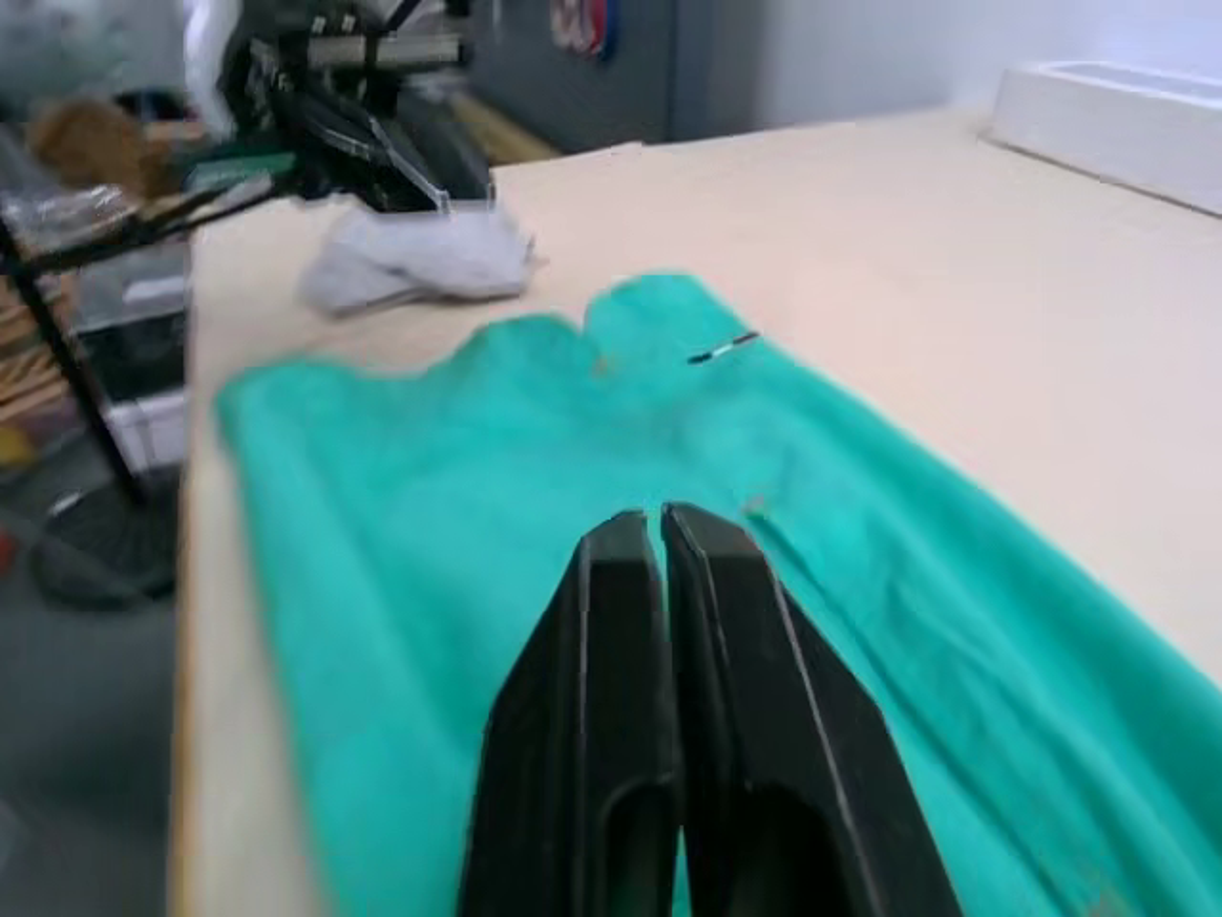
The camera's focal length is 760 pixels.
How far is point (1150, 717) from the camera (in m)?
0.176
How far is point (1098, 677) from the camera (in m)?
0.188
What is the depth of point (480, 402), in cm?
29.6
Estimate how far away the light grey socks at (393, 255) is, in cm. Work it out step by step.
Physical span ≈ 13.5 cm
Endpoints: (309, 264), (530, 241)
Apparent span = √((530 − 309)² + (264 − 241)²) = 222 px
Distance from the camera = focal length × physical span / apparent span = 760 × 13.5 / 222 = 46.2 cm
